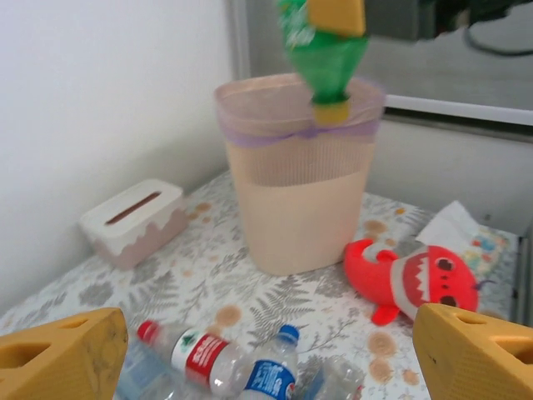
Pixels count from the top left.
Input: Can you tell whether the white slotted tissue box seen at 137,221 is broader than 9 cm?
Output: Yes.
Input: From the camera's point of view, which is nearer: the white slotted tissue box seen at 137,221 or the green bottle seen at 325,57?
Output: The green bottle.
